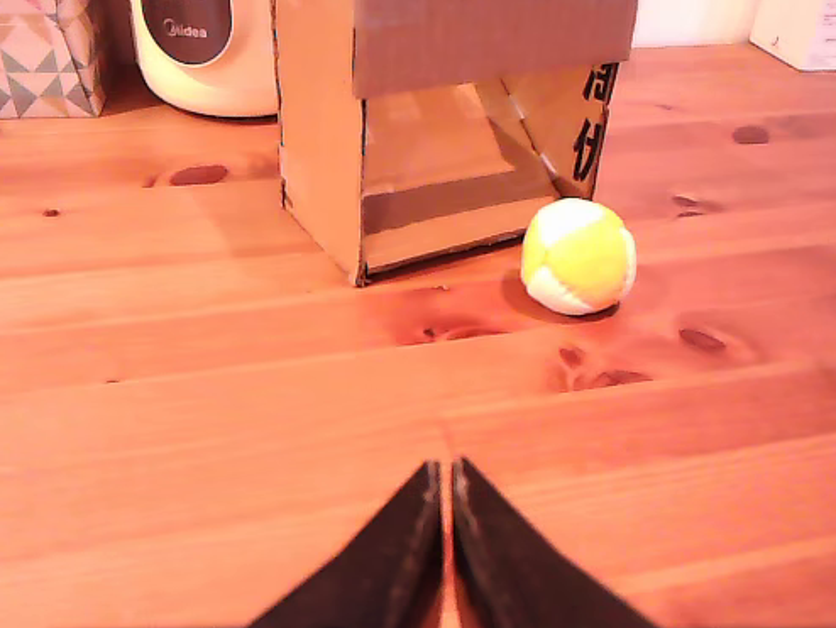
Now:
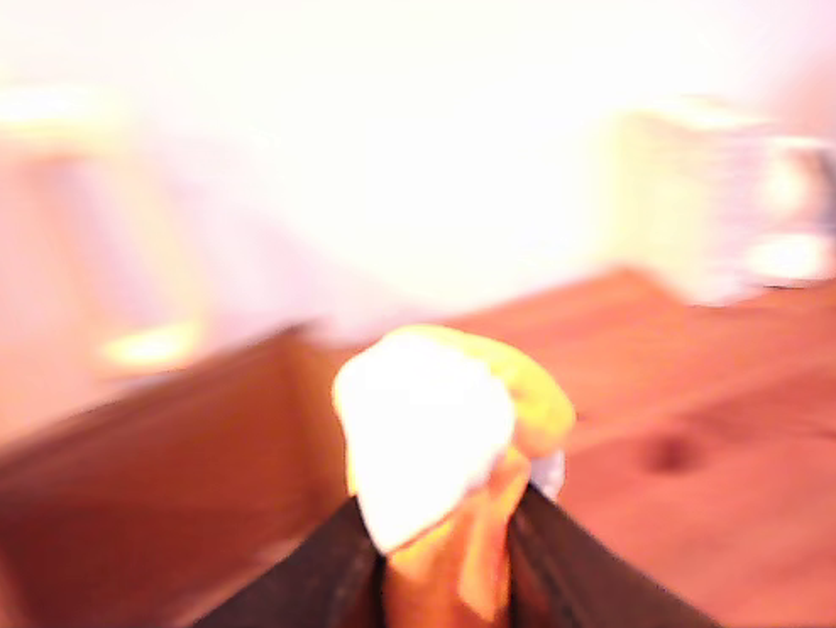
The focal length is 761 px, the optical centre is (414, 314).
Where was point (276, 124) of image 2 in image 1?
out of view
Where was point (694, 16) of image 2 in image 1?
out of view
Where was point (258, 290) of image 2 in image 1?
out of view
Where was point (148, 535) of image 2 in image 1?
hidden
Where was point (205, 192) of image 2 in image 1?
out of view
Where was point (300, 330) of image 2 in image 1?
out of view
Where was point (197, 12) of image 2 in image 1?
out of view
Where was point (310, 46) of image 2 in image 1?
out of view
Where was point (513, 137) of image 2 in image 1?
out of view
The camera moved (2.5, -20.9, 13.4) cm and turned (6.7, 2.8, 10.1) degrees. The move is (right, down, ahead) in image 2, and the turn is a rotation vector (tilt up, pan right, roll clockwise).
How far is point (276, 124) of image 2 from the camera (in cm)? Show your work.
In image 1: out of view, so can't triangulate
Depth ≈ 52.6 cm
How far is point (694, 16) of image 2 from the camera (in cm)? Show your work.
In image 1: out of view, so can't triangulate
Depth ≈ 61.7 cm
